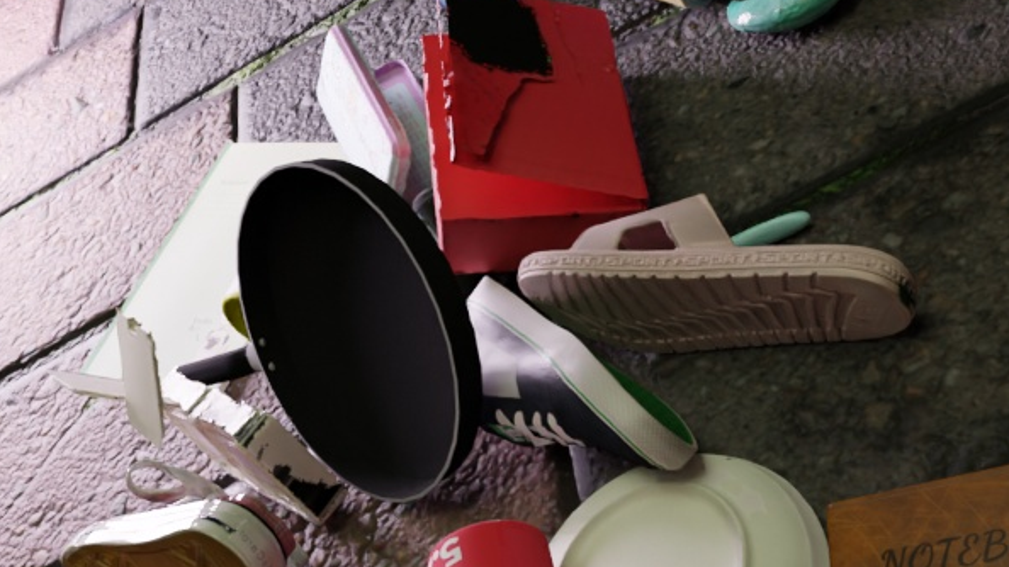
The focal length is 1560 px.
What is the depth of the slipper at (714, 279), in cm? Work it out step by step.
Edge pixels: (518, 289), (905, 266)
True size across the view ≈ 22.9 cm
Size in the image = √((905 − 518)² + (289 − 266)²) = 388 px
Distance from the camera = focal length × true size ÷ size in the image = 1560 × 22.9 ÷ 388 = 92.1 cm
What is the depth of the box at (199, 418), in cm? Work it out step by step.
Edge pixels: (118, 357), (339, 503)
True size across the view ≈ 17.3 cm
Size in the image = √((339 − 118)² + (503 − 357)²) = 265 px
Distance from the camera = focal length × true size ÷ size in the image = 1560 × 17.3 ÷ 265 = 101.8 cm
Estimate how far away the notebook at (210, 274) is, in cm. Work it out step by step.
Edge pixels: (82, 371), (338, 146)
True size across the view ≈ 28.2 cm
Size in the image = √((338 − 82)² + (371 − 146)²) = 341 px
Distance from the camera = focal length × true size ÷ size in the image = 1560 × 28.2 ÷ 341 = 129.0 cm
